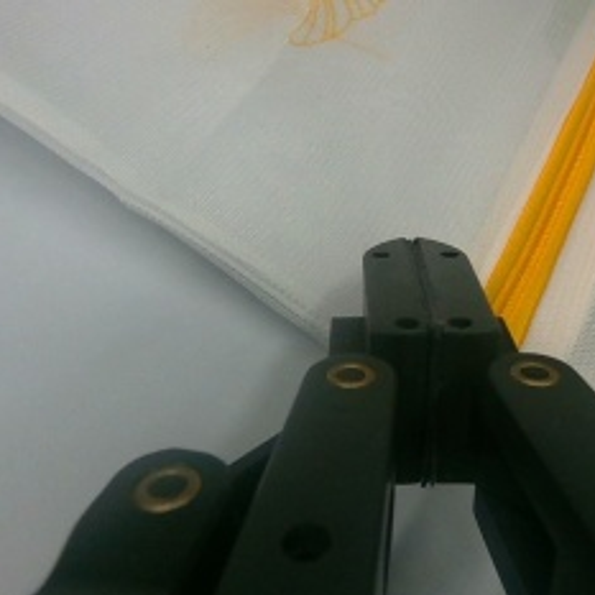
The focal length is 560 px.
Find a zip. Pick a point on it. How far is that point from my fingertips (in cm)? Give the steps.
Where the fingertips would meet: pixel (400, 282), depth ≈ 10.8 cm
Zip: pixel (578, 167), depth ≈ 12.7 cm
Ahead = object depth - fingertip depth = 12.7 - 10.8 = 1.9 cm
Right of the fingertips ≈ 4.2 cm
Down from the fingertips ≈ -2.7 cm
Total distance = √(ahead² + right² + down²) = √(1.9² + 4.2² + (-2.7)²) = 5.3 cm
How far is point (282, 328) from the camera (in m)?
0.105
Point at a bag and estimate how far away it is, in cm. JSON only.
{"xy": [346, 141], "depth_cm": 12.5}
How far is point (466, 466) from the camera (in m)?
0.080
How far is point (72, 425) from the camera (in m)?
0.099
